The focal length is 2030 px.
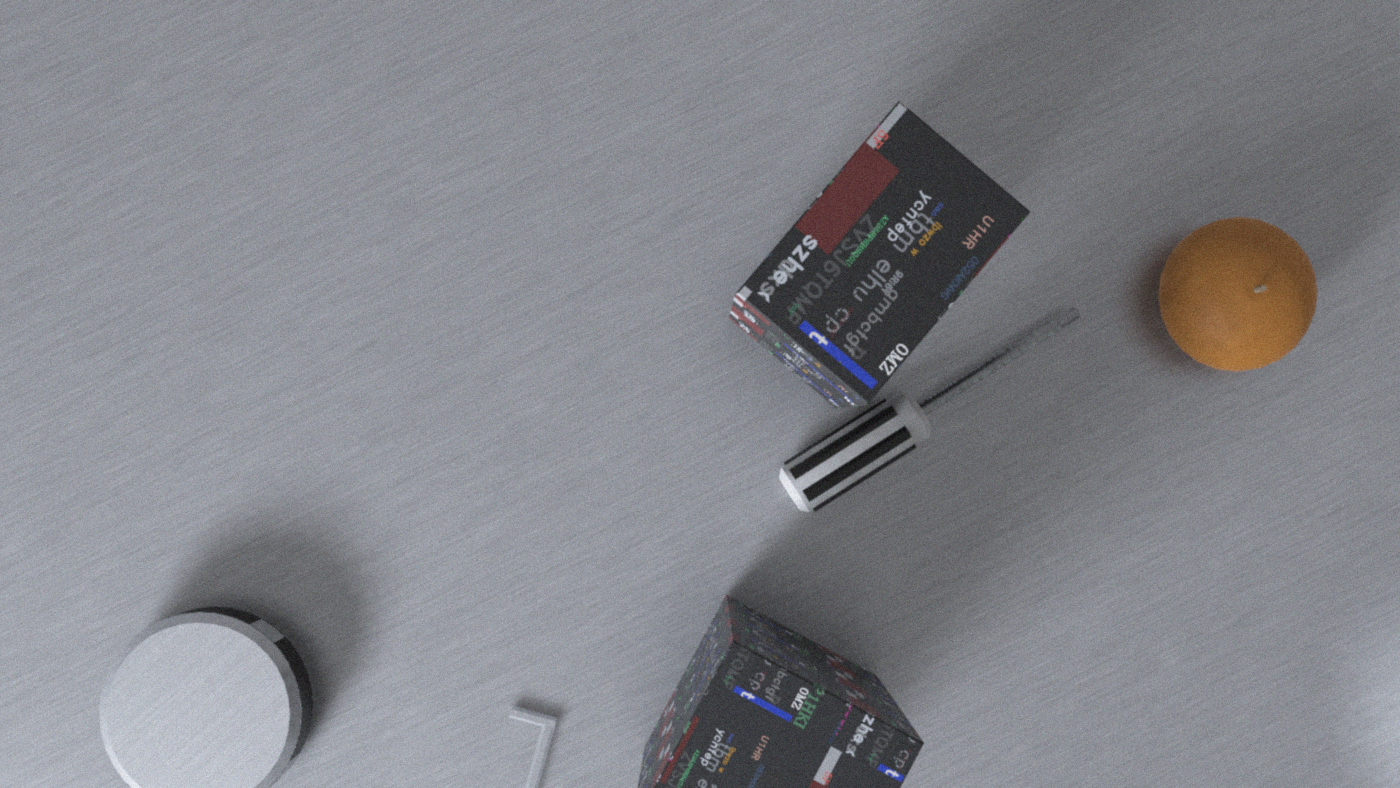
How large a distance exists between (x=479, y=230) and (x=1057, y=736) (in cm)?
33.5

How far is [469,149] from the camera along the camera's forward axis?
890 mm

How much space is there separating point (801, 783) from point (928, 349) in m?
0.253

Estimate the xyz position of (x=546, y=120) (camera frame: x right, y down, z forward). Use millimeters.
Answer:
(-67, -120, 890)

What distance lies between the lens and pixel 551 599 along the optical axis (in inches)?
34.92

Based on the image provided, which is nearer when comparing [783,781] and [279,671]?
[783,781]

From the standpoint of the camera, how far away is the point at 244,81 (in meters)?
0.890

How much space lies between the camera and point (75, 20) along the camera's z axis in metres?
0.891

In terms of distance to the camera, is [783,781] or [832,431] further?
[832,431]

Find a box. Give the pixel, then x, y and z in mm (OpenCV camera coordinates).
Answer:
[876, 260], at (63, -47, 721)

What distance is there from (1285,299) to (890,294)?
204mm

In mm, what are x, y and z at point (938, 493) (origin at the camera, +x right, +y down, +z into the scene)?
(104, 43, 888)

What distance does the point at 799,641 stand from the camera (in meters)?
0.845

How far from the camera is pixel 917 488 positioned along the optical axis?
888mm

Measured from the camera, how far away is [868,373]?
720 millimetres

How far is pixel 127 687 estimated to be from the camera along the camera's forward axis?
851 millimetres

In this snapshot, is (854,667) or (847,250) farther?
(854,667)

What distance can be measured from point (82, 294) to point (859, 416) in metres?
0.343
